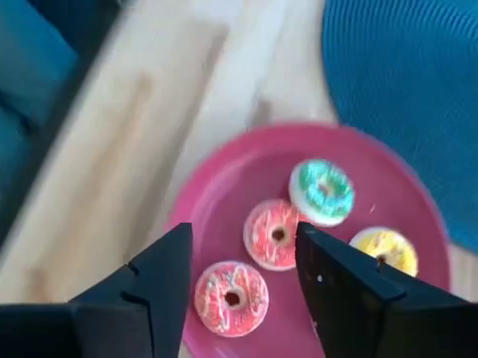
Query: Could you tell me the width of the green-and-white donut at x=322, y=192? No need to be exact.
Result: About 2 in.
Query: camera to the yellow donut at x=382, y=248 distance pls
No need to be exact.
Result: About 8 in from the camera.
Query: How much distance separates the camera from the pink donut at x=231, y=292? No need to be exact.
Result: The depth is 8 in.
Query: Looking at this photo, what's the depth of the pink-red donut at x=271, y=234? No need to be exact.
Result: 8 in, roughly.
